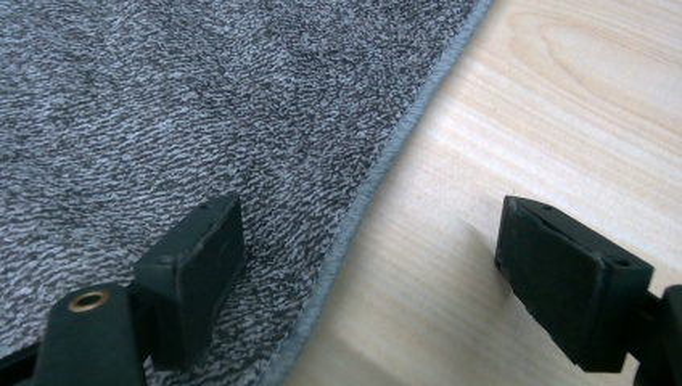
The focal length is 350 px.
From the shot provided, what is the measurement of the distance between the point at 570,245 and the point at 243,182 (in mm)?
80

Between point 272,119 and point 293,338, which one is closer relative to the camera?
point 293,338

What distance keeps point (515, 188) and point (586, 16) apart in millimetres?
88

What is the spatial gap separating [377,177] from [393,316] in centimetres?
4.0

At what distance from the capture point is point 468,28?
0.138 m

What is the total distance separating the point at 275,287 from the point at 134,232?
41mm

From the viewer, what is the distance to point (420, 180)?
0.115 metres

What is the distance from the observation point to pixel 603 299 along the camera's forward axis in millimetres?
61

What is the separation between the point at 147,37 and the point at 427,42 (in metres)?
0.103

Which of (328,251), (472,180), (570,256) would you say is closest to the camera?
(570,256)

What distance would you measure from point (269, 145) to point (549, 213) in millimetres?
75

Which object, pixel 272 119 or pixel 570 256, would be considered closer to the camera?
pixel 570 256

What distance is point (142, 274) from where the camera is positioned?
0.062 m

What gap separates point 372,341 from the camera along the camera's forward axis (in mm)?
98

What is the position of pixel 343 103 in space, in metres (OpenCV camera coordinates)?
(0.001, -0.029, 0.111)

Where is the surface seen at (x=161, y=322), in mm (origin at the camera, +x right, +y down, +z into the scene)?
(-33, 24, 64)

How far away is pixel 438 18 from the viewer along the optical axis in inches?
5.23

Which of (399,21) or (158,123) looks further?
(399,21)

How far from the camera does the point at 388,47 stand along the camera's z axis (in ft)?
0.406

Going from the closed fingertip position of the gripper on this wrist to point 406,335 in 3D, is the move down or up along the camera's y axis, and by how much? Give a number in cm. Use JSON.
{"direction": "down", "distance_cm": 3.2}

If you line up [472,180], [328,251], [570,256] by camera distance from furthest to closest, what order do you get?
[472,180], [328,251], [570,256]

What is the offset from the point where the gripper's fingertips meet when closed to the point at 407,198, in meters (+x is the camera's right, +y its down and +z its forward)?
(0.013, -0.007, 0.001)

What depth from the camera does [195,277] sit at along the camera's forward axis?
0.221 feet

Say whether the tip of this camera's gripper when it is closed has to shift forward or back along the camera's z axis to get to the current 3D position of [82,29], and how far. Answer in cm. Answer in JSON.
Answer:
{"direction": "forward", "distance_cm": 1.9}

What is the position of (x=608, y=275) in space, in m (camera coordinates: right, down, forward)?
(0.047, 0.014, 0.060)

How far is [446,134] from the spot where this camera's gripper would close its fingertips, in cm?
4.2

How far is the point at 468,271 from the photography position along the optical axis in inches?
4.12
